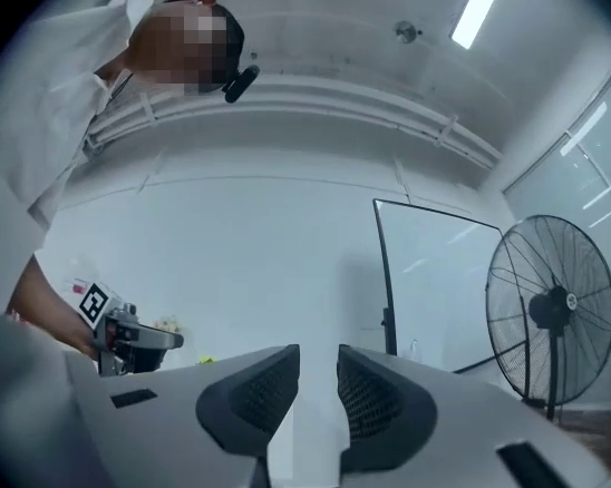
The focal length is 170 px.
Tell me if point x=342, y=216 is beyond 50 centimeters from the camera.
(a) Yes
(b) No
a
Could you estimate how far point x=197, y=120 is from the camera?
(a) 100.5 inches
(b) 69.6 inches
b
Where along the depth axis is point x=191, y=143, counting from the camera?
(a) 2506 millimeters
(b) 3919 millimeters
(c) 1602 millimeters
c
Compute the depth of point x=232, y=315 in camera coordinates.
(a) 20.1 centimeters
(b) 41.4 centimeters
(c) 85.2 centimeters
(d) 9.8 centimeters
c
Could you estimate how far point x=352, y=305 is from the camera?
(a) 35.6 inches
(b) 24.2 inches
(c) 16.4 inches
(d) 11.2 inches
a
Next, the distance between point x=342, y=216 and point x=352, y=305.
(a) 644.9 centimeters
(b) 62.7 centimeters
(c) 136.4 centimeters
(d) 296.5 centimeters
b
